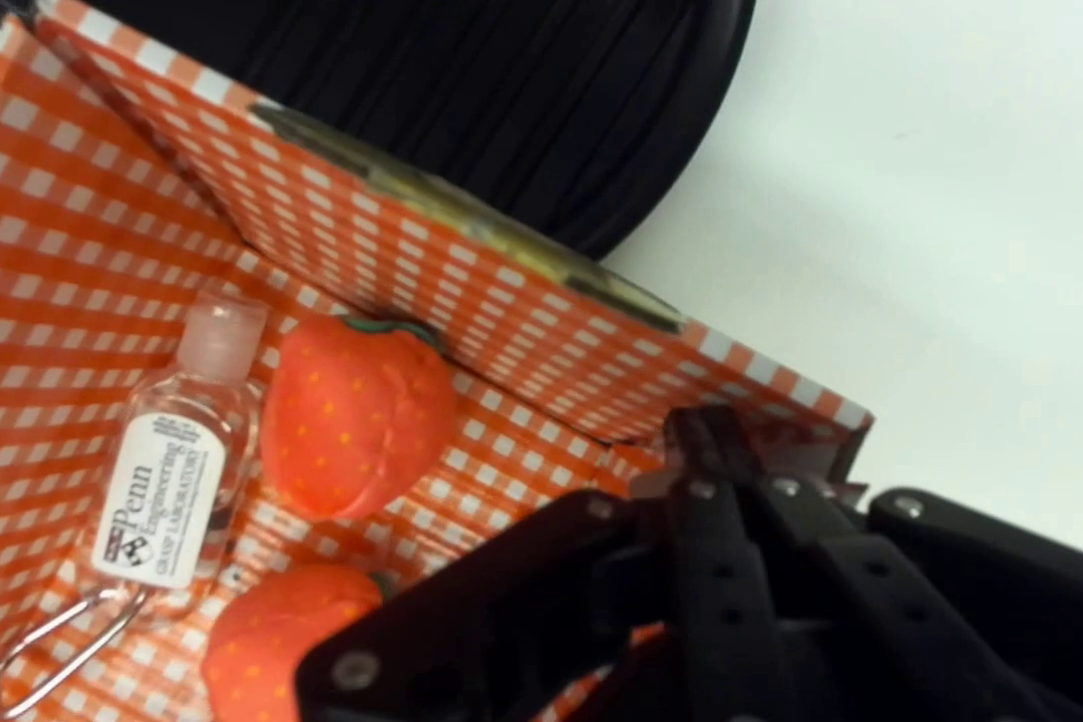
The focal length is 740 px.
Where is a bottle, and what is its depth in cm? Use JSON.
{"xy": [183, 454], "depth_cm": 21.1}
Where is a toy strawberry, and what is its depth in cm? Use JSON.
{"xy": [361, 399], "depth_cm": 18.9}
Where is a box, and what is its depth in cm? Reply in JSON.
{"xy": [129, 184], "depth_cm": 17.2}
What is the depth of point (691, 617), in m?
0.089
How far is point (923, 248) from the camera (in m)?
0.244
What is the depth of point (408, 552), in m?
0.242
